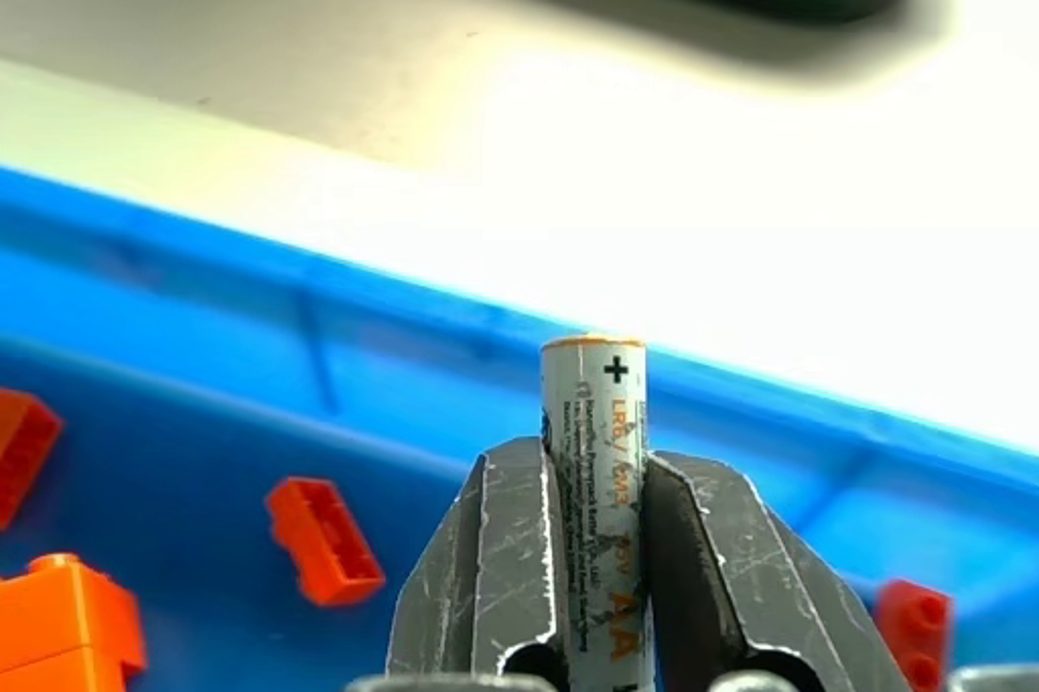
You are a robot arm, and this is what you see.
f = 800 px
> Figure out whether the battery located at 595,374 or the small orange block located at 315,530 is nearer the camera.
battery
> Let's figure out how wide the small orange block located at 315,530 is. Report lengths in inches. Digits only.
0.6
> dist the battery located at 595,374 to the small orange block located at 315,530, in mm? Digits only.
106
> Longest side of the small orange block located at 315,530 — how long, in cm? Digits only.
3.1
